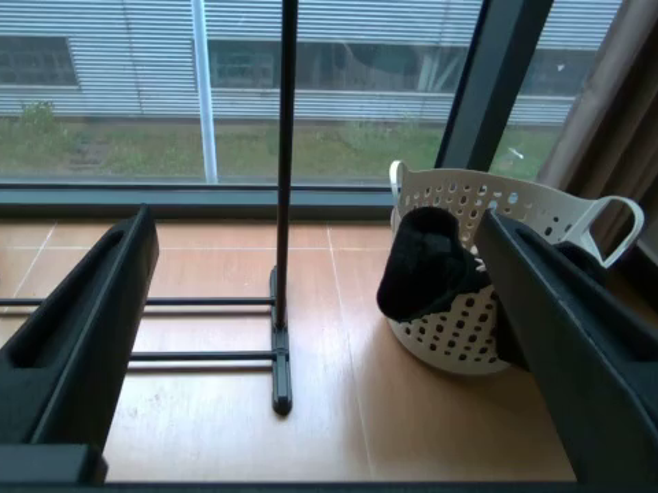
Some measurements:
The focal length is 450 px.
What's the distance from my viewpoint to point (x=117, y=166)? Use centimetres. 127.8 centimetres
What's the camera depth reading for point (x=322, y=418)? Use centimetres. 88.7 centimetres
How far from point (x=117, y=166) is point (x=624, y=156)? Use centimetres. 131.8 centimetres
How far is point (x=172, y=416) located from point (x=583, y=130)? Use centimetres. 108.1 centimetres
Estimate depth: point (x=624, y=156). Use centimetres. 108.5 centimetres
Would point (x=361, y=274) be more than 200 centimetres from the camera in this shot? (yes/no) No
Taking depth into account, what's the distance between point (x=361, y=274) and point (x=51, y=143)? Use centimetres. 95.2 centimetres
